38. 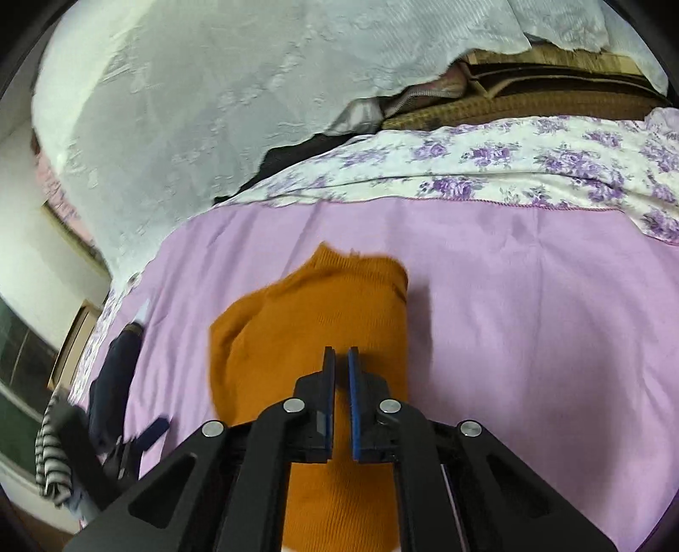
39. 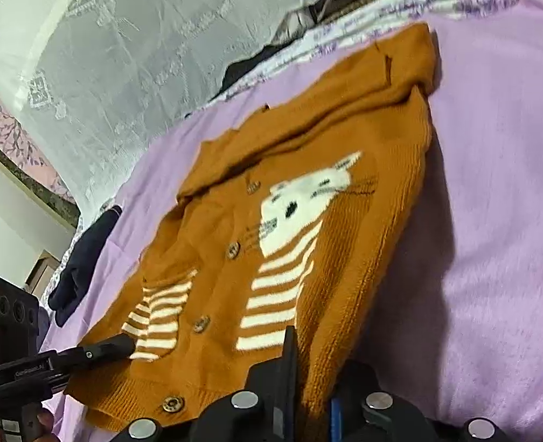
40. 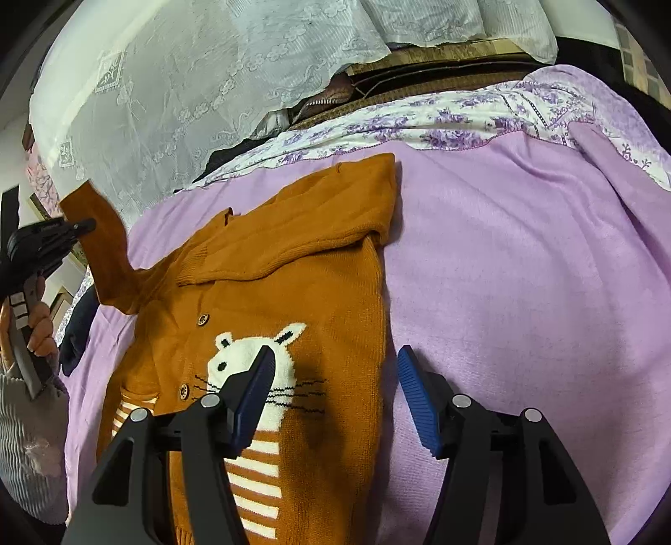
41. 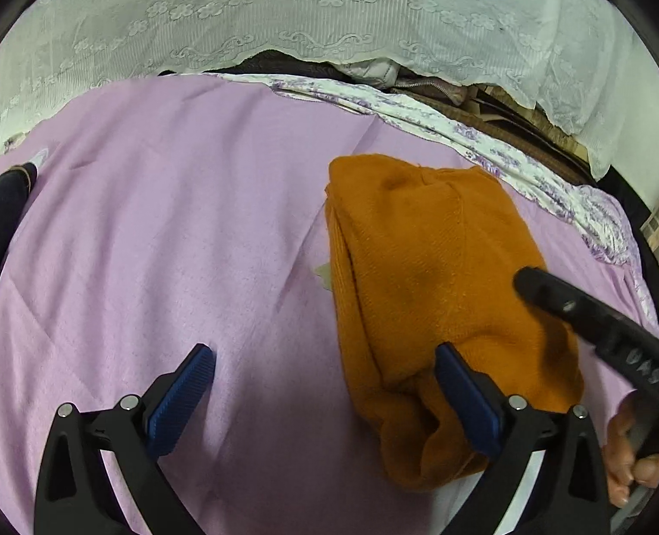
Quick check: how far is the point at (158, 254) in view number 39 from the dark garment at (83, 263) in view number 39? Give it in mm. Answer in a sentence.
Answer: distance from the point at (158, 254) in view number 39 to the dark garment at (83, 263) in view number 39 is roughly 279 mm
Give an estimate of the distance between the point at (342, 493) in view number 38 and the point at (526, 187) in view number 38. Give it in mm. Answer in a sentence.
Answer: distance from the point at (342, 493) in view number 38 to the point at (526, 187) in view number 38 is roughly 257 mm
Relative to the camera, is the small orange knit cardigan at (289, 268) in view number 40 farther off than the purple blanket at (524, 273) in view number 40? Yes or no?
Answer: yes
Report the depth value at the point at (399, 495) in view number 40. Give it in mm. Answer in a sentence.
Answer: The camera is separated from the point at (399, 495) in view number 40 by 81 mm.
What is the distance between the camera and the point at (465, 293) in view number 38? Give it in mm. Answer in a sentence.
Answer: The range from the camera to the point at (465, 293) in view number 38 is 174 mm.
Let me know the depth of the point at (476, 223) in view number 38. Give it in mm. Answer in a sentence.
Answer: The distance from the camera to the point at (476, 223) in view number 38 is 193 mm.
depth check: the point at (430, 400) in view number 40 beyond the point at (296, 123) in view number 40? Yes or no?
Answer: no
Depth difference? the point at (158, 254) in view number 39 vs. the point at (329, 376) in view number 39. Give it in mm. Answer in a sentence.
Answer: Measured from the camera, the point at (158, 254) in view number 39 sits behind the point at (329, 376) in view number 39 by 242 mm.
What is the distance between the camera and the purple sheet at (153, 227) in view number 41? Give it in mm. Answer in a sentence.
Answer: Looking through the camera, the purple sheet at (153, 227) in view number 41 is about 140 mm away.
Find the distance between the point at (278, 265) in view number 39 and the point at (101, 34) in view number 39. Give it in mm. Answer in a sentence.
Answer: Between the point at (278, 265) in view number 39 and the point at (101, 34) in view number 39, the distance is 981 mm.
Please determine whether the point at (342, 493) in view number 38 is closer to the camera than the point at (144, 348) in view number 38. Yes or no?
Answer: yes
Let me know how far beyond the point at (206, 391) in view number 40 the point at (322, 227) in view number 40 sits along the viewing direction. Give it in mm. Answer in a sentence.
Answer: Compared with the point at (206, 391) in view number 40, the point at (322, 227) in view number 40 is farther from the lens by 53 mm.
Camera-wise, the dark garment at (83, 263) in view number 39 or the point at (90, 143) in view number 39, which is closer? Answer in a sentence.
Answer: In the comparison between the dark garment at (83, 263) in view number 39 and the point at (90, 143) in view number 39, the closer to the camera is the dark garment at (83, 263) in view number 39.
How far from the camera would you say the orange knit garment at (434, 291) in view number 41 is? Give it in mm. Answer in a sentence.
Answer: Measured from the camera, the orange knit garment at (434, 291) in view number 41 is 116 mm away.
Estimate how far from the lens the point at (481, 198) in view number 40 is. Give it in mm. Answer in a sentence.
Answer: Judging by eye, the point at (481, 198) in view number 40 is 169 mm from the camera.
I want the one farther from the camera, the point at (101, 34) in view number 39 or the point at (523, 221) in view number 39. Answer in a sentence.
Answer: Ranking the point at (101, 34) in view number 39 and the point at (523, 221) in view number 39 by depth, the farther comes out as the point at (101, 34) in view number 39.
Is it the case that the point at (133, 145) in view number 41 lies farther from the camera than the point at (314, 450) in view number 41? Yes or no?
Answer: yes
